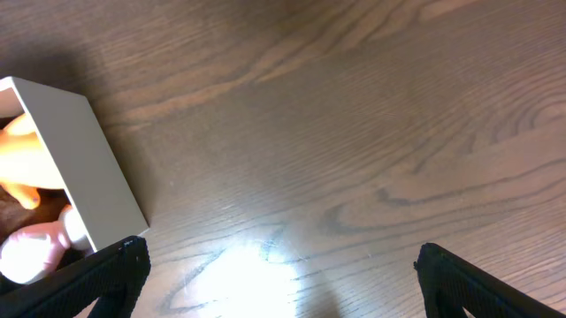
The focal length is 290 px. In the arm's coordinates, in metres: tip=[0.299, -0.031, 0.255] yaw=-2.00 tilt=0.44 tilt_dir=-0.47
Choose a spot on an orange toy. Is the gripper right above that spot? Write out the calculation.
Orange toy: at (28, 168)
Spot straight below the gripper: (276, 188)
Error right in the picture ~ -0.257 m
Error up in the picture ~ 0.024 m
Picture right, in the arm's axes = (cos(yaw), sin(yaw)) = (cos(-2.00), sin(-2.00)) = (-0.416, -0.909)
Picture up, in the arm's axes = (-sin(yaw), cos(yaw)) = (0.909, -0.416)
Move = error right * picture right + error up * picture up = -0.257 * (-0.416, -0.909) + 0.024 * (0.909, -0.416) = (0.129, 0.224) m
Goal = tip + move = (0.299, -0.031) + (0.129, 0.224) = (0.428, 0.193) m
Distance to move = sqrt(0.129**2 + 0.224**2) = 0.258 m
Lined up (within 0.02 m)? 0.258 >= 0.02, so no
